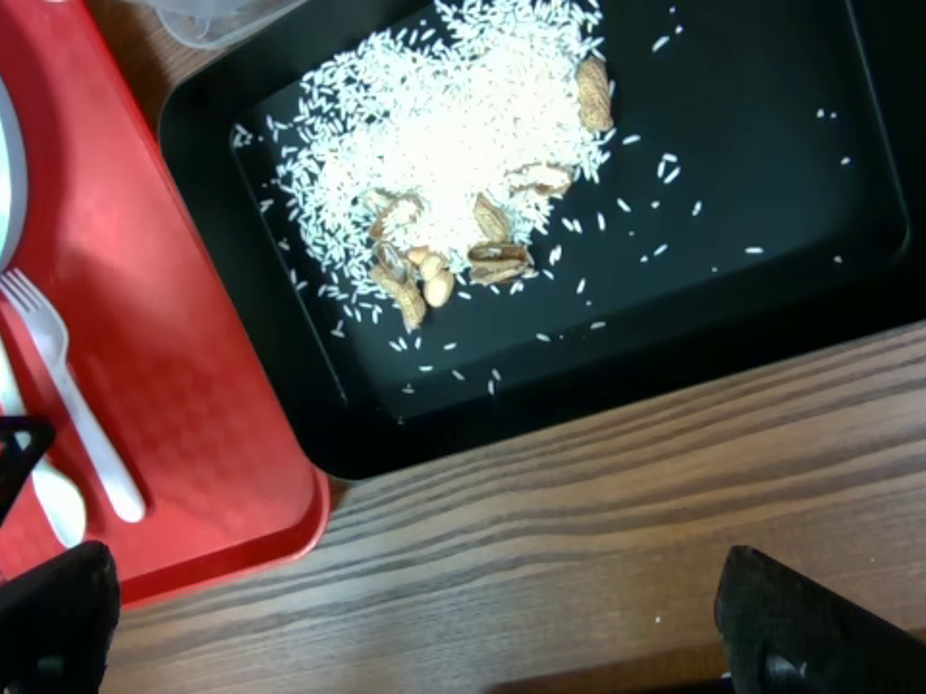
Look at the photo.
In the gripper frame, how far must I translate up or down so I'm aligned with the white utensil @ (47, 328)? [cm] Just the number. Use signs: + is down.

6.5

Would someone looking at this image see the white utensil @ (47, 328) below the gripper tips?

no

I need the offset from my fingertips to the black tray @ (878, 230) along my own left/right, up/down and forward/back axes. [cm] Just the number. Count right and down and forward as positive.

17.3, -1.4, 16.0

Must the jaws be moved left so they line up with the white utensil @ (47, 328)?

yes

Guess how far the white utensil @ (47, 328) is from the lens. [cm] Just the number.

34.9

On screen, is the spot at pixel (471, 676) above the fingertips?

no

